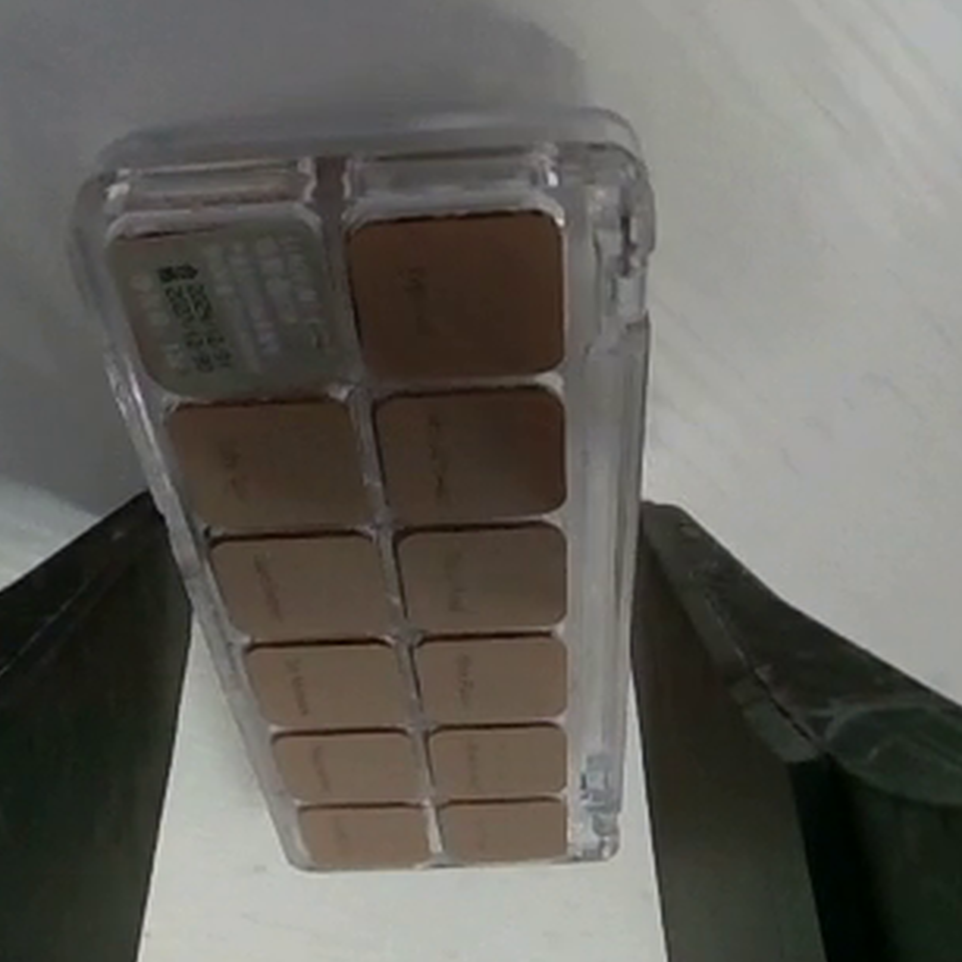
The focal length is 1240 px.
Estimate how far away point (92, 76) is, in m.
0.11
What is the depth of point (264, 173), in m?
0.10
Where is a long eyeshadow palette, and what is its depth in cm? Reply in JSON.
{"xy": [377, 327], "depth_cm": 10.8}
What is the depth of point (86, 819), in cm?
10.3
